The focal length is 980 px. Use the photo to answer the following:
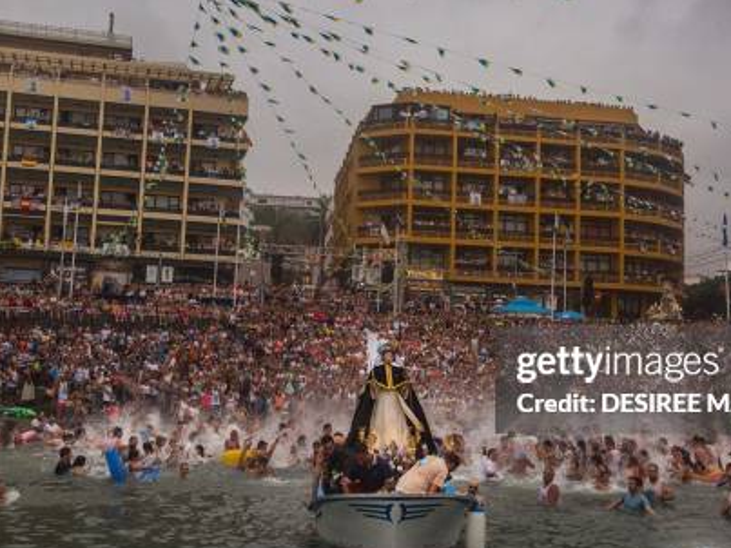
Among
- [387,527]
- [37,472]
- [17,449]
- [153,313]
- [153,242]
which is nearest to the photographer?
[387,527]

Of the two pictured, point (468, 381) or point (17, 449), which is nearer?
point (17, 449)

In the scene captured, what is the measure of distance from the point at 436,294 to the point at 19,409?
4288cm

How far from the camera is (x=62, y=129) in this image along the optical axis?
7888 centimetres

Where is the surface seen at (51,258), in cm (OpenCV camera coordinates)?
(-2463, -122, 7741)

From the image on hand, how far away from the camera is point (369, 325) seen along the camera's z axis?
5200cm

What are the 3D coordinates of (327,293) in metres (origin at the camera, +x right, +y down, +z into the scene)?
(-2.71, 1.36, 69.77)

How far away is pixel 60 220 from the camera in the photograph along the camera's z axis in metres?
78.2

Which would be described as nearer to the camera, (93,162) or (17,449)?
(17,449)

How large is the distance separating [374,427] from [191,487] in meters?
8.00

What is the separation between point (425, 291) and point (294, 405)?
122 ft

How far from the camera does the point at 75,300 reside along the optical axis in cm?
6029

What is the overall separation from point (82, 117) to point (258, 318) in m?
34.5

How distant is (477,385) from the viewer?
4316cm

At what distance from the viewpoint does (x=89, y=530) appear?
19.5m

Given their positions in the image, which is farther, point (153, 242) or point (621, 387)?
point (153, 242)

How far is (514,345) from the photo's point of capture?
149 feet

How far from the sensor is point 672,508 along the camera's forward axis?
23800 mm

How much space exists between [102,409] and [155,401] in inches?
85.7

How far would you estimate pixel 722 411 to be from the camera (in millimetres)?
37667

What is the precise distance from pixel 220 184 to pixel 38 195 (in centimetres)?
1415

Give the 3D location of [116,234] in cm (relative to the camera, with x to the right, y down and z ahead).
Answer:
(-1969, -310, 7798)

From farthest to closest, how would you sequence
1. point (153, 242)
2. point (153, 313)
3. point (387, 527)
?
point (153, 242)
point (153, 313)
point (387, 527)
